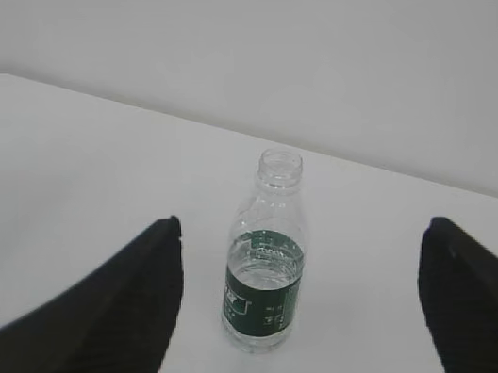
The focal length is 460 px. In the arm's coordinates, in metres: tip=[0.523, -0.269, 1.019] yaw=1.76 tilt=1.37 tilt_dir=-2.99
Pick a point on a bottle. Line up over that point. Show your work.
Bottle: pixel (267, 248)
Spot straight below the gripper: below the picture
Offset right in the picture ≈ 0.007 m
Offset up in the picture ≈ 0.133 m
Picture right, in the arm's axes = (cos(yaw), sin(yaw)) = (cos(1.76), sin(1.76)) = (-0.188, 0.982)
Picture up, in the arm's axes = (-sin(yaw), cos(yaw)) = (-0.982, -0.188)
Move = offset right × picture right + offset up × picture up = 0.007 × (-0.188, 0.982) + 0.133 × (-0.982, -0.188) = (-0.132, -0.018) m
New position = tip + move = (0.523, -0.269) + (-0.132, -0.018) = (0.391, -0.287) m
Distance to move = √((-0.132)² + (-0.018)²) = 0.133 m
Lined up to begin with (within 0.02 m)? 0.133 ≥ 0.02, so no
